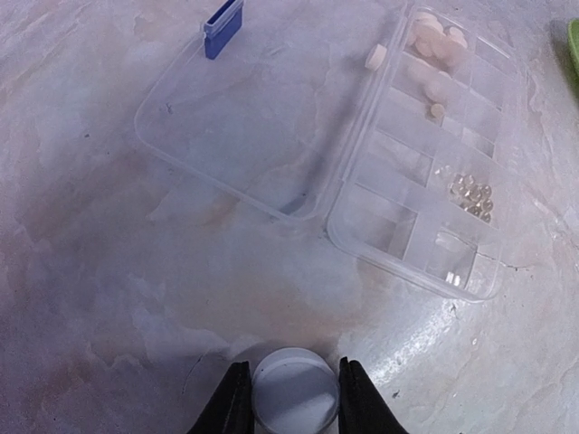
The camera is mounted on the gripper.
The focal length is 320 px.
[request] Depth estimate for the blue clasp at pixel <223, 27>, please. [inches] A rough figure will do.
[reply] 4in
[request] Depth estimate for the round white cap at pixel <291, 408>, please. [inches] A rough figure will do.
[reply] 3in
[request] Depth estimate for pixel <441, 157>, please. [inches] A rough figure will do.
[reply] 5in
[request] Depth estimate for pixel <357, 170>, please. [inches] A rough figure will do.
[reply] 5in
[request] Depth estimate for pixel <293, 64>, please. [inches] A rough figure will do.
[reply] 5in
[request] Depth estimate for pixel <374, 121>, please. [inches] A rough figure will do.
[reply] 5in
